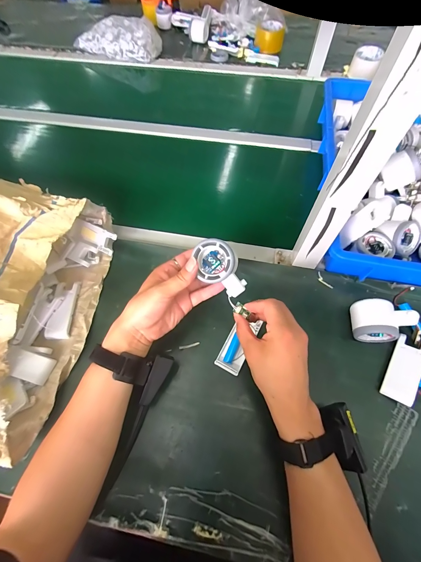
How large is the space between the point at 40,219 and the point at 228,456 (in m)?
0.430

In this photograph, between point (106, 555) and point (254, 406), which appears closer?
point (254, 406)

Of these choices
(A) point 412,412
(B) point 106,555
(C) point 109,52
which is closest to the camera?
(A) point 412,412

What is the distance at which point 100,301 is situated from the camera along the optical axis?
0.454m

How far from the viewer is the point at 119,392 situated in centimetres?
32.6

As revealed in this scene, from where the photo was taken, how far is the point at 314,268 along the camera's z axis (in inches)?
17.91

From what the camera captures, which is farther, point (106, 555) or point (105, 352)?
point (106, 555)

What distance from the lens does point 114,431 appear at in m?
0.324

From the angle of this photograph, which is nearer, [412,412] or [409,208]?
[412,412]

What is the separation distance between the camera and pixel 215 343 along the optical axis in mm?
409

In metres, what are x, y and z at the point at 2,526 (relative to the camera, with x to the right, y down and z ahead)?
(-0.211, 0.249, 0.262)

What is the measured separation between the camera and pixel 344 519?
252mm

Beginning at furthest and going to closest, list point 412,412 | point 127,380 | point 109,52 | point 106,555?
point 109,52, point 106,555, point 412,412, point 127,380

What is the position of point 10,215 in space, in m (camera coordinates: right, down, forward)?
(-0.287, -0.094, 0.370)

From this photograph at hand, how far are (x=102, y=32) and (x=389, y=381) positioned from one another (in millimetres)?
1278

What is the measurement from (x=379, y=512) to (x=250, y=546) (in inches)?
6.39

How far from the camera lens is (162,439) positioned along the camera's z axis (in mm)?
357

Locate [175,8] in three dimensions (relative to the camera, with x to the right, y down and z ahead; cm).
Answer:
(-13.3, -104.9, 99.0)

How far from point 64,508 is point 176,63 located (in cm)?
116.6

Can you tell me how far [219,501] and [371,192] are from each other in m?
0.550

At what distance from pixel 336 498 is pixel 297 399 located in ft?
0.313

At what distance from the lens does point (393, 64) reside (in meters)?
0.200

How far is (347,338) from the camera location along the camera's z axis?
0.418m
